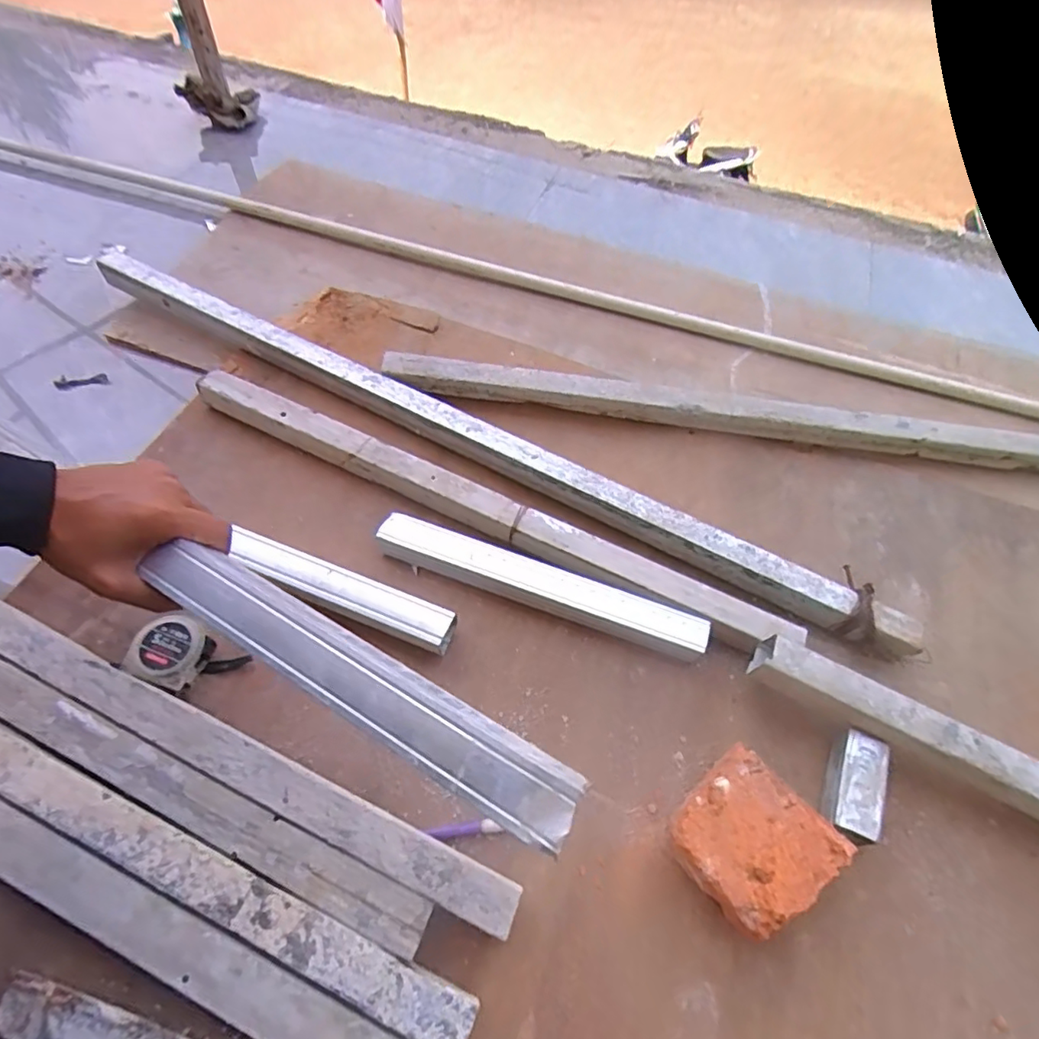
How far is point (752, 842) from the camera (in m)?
0.445
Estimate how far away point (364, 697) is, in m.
0.322
